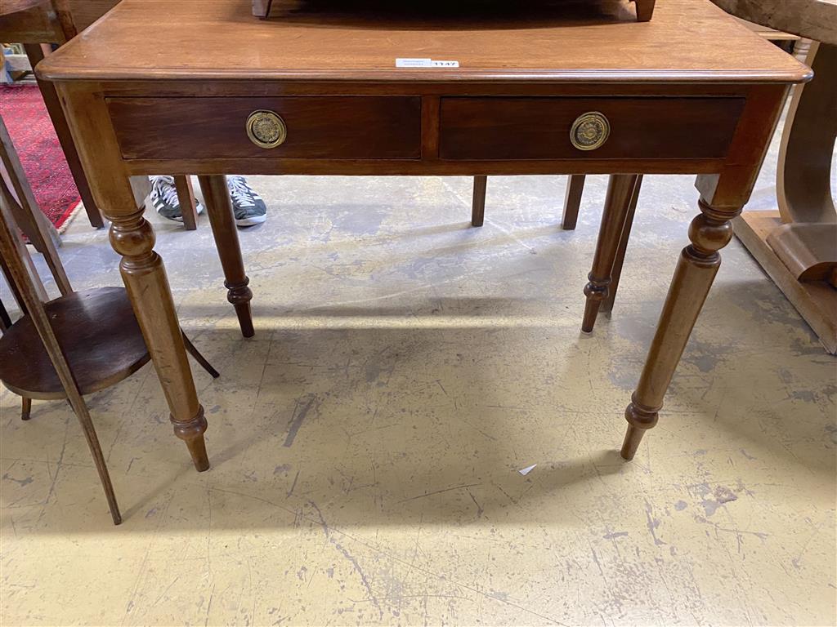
Prompt: Can I get the width of the wooden furniture leg near (137, 265)?
Response: 0.07 metres

Prompt: the depth at the wooden furniture leg near (137, 265)?
Response: 1.38 metres

Prompt: From end to end, how long is the paper auction label near (424, 63)?
Response: 0.09 metres

